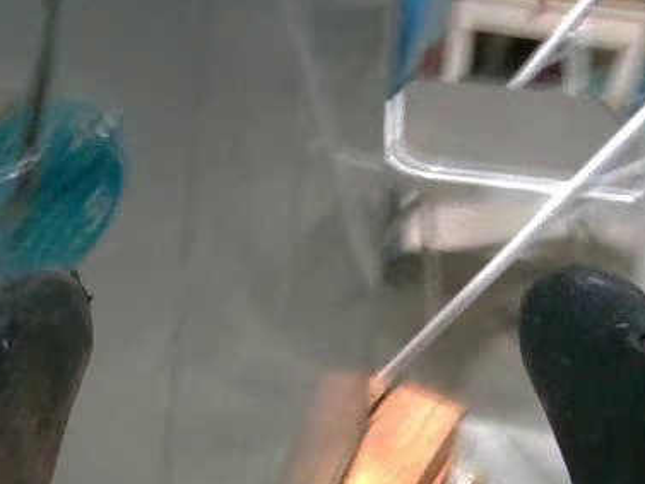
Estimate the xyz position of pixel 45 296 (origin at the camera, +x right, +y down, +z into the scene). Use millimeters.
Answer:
(-34, 7, 84)

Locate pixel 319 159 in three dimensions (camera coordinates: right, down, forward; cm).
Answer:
(-0.3, -5.6, 48.4)

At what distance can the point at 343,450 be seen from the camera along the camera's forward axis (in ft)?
2.547

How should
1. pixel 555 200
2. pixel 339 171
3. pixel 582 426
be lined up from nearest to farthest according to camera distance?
pixel 582 426
pixel 339 171
pixel 555 200

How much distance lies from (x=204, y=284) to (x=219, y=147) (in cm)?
7.1

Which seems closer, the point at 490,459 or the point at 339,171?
the point at 339,171

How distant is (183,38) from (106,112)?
0.056 metres

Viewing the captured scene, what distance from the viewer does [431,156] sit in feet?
3.127

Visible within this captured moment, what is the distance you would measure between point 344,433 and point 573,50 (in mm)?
779

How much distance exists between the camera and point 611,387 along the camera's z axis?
8.1 centimetres

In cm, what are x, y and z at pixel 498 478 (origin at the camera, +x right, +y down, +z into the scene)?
(24.8, 33.5, 99.7)

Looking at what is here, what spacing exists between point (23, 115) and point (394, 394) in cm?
72.4

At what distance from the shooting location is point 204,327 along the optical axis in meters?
0.367

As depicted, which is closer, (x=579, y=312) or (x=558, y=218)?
(x=579, y=312)

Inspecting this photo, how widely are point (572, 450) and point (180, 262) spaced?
0.842 feet

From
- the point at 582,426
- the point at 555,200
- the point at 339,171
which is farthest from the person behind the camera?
the point at 555,200

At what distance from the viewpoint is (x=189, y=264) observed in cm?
33.4

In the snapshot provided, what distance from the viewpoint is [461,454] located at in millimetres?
1027

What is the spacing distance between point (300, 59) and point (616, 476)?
35.6 centimetres

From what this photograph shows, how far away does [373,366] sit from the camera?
82.2 cm

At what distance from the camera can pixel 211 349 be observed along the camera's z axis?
1.248 ft

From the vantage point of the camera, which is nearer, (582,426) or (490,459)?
(582,426)

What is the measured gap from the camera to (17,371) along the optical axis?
0.228 feet
